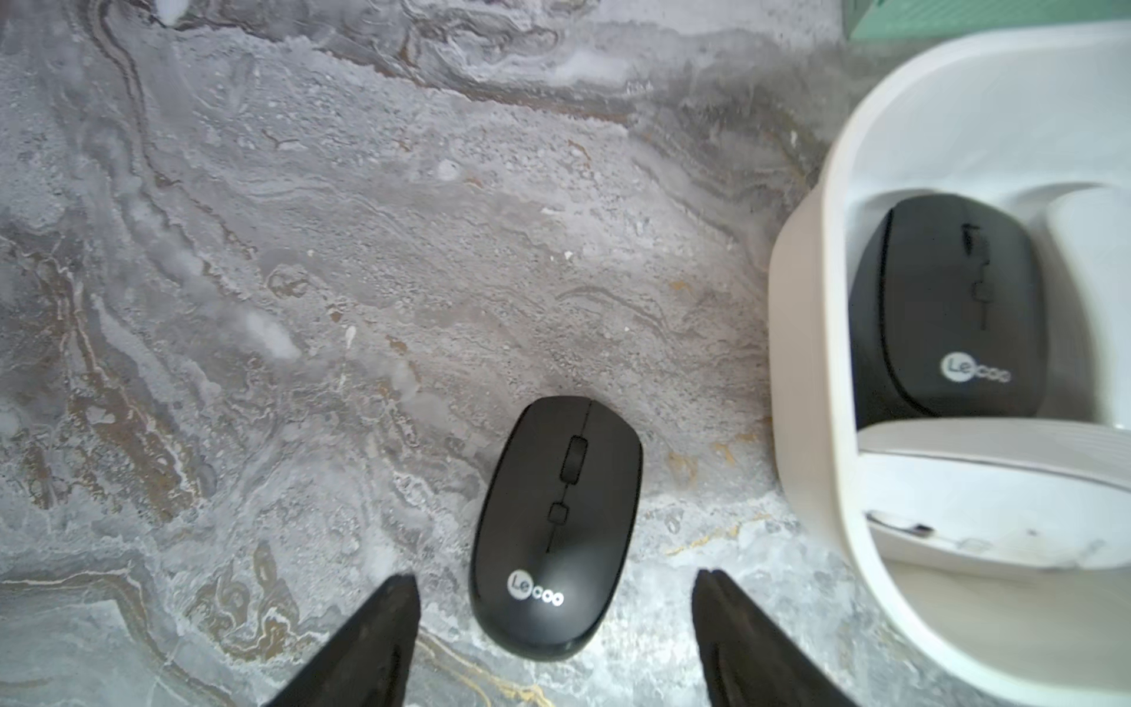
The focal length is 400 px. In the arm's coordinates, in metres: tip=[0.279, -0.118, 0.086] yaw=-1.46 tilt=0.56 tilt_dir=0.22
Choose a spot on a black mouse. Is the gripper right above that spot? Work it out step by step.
Black mouse: pixel (563, 494)
Where the gripper would land: (565, 524)
Offset right in the picture ≈ -0.001 m
Offset up in the picture ≈ 0.009 m
Picture right, in the arm's axes = (cos(yaw), sin(yaw)) = (cos(-1.46), sin(-1.46)) = (0.111, -0.994)
Picture up, in the arm's axes = (-sin(yaw), cos(yaw)) = (0.994, 0.111)
Move = offset right × picture right + offset up × picture up = -0.001 × (0.111, -0.994) + 0.009 × (0.994, 0.111) = (0.009, 0.002) m
Goal = tip + move = (0.279, -0.118) + (0.009, 0.002) = (0.288, -0.116) m
Distance to move = √(0.009² + 0.002²) = 0.009 m
Lined up (within 0.02 m)? 0.009 < 0.02, so yes
